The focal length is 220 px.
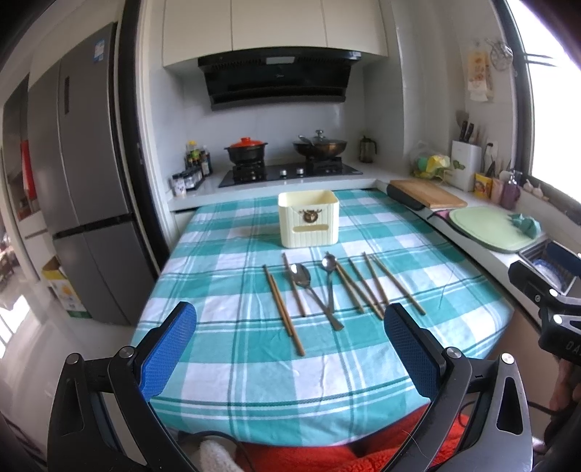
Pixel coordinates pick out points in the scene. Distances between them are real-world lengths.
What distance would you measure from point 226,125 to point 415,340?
5.160 feet

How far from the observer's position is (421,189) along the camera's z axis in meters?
0.81

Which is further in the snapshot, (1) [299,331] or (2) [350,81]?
(2) [350,81]

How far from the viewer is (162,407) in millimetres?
235

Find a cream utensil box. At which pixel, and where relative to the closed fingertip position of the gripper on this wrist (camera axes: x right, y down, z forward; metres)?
[309, 223], offset (0.055, -0.079, 0.466)

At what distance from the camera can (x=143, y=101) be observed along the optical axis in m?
0.66

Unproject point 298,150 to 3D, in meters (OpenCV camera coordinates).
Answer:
(0.057, -0.514, 1.215)

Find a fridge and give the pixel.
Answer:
(84, 182)

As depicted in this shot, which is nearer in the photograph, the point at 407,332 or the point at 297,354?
the point at 407,332

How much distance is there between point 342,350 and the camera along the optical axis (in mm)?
334

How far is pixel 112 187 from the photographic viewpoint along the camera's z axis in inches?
31.84

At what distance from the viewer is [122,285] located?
106.3 centimetres

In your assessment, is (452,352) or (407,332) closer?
(452,352)

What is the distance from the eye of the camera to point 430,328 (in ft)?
1.11

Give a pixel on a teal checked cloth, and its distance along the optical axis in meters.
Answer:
(236, 370), 0.309 meters

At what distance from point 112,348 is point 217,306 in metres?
1.36

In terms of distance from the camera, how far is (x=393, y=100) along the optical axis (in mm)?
1020

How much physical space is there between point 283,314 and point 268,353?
9.3 centimetres

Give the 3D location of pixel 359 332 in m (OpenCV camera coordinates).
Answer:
(0.126, 0.164, 0.362)

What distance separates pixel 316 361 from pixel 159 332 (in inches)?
11.89
